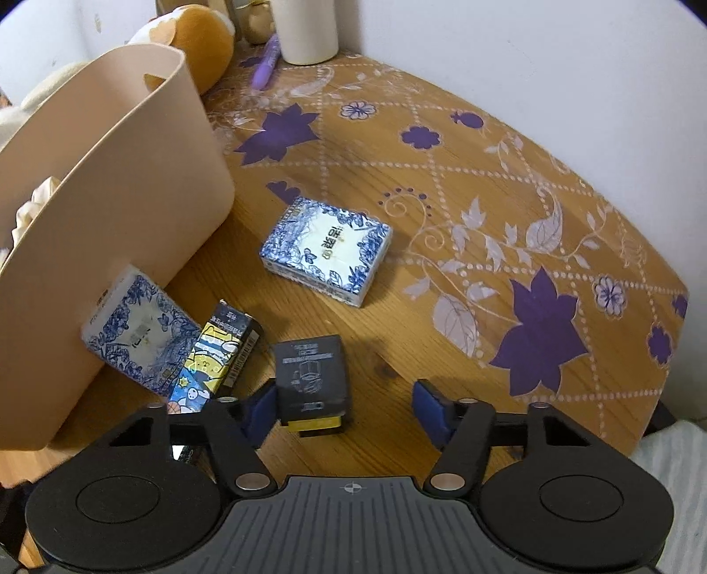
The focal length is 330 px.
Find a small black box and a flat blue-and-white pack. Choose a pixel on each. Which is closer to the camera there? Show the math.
Small black box: at (311, 375), depth ≈ 13.2 cm
Flat blue-and-white pack: at (327, 247), depth ≈ 17.6 cm
Depths: 13.2 < 17.6
Closer to the camera: small black box
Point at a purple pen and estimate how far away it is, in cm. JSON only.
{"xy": [264, 71], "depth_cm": 26.6}
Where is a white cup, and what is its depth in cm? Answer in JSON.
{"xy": [305, 31], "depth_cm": 24.5}
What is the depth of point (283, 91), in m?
0.268
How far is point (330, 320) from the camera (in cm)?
18.6
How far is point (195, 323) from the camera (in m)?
0.171
